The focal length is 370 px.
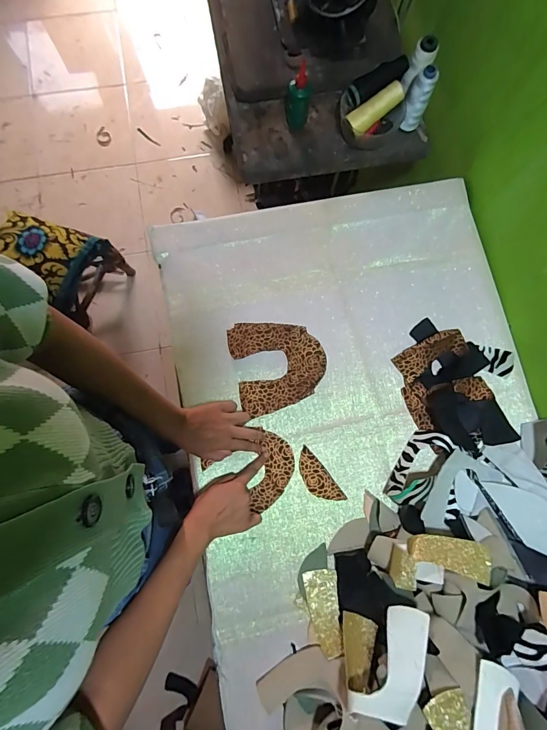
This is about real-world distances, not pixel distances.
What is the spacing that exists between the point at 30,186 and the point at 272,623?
5.816 feet

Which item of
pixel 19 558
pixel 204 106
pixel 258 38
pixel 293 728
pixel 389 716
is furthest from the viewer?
pixel 204 106

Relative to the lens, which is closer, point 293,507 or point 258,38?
point 293,507

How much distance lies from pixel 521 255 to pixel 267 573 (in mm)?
676

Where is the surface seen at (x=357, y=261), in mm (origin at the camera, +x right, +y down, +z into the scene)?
(157, -195, 693)

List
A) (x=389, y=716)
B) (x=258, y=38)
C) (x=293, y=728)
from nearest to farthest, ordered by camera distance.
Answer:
(x=389, y=716) → (x=293, y=728) → (x=258, y=38)

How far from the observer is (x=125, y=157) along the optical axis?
1.58 meters

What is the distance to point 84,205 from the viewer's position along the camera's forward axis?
1517 mm

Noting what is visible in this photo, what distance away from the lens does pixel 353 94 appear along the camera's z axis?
2.259ft

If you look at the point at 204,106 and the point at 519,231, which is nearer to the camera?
the point at 519,231

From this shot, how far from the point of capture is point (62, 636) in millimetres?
219

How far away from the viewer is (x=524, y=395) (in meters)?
0.65

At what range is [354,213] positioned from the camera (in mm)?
700

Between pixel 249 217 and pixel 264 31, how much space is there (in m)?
0.42

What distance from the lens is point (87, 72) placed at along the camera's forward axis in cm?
210.7

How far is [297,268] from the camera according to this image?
2.253 feet

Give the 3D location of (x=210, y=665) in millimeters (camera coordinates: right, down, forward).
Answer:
(-204, 976, 1200)

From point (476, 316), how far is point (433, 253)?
0.14m

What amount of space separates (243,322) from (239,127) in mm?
417

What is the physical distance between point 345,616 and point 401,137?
2.818ft

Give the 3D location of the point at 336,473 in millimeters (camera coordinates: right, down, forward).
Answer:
(105, 183, 620)

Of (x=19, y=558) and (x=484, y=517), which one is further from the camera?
(x=484, y=517)

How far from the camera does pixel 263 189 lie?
1.21 metres
